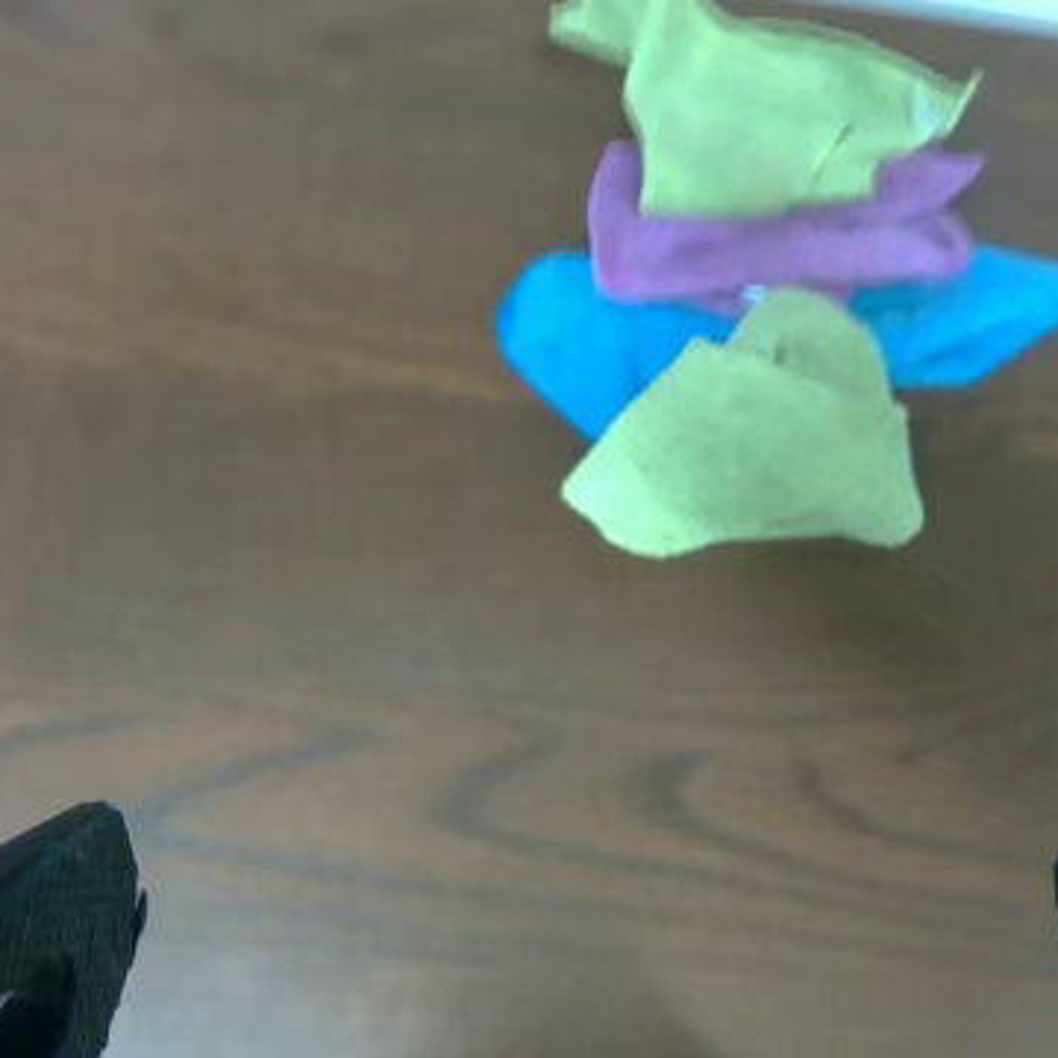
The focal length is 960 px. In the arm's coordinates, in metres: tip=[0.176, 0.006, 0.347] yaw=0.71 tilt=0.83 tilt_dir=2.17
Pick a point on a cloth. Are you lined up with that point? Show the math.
Cloth: at (756, 451)
Spot straight below the gripper: (487, 912)
Offset right in the image ≈ 0.109 m
Offset up in the image ≈ 0.193 m
Image right, in the arm's axes = (cos(yaw), sin(yaw)) = (cos(0.71), sin(0.71)) = (0.758, 0.652)
Image up, in the arm's axes = (-sin(yaw), cos(yaw)) = (-0.652, 0.758)
Move = offset right * image right + offset up * image up = 0.109 * (0.758, 0.652) + 0.193 * (-0.652, 0.758) = (-0.043, 0.217) m
Target = tip + move = (0.176, 0.006) + (-0.043, 0.217) = (0.133, 0.223) m
Distance to move = sqrt((-0.043)^2 + 0.217^2) = 0.221 m
Lined up (within 0.02 m)? 0.221 >= 0.02, so no
